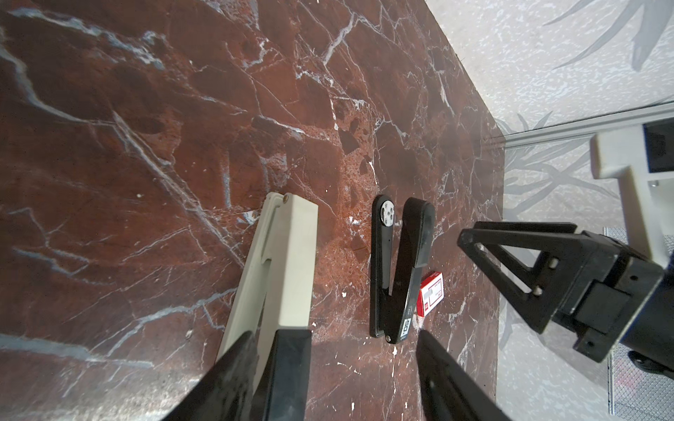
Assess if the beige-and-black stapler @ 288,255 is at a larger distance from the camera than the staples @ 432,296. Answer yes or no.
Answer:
no
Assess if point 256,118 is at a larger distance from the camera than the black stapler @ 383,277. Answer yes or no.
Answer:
no
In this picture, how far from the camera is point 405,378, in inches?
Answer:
12.6 in
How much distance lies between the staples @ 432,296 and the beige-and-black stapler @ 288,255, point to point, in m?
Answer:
0.287 m
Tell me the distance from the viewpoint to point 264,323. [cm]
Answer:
14.4 cm
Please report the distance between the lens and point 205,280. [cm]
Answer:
15.7 cm
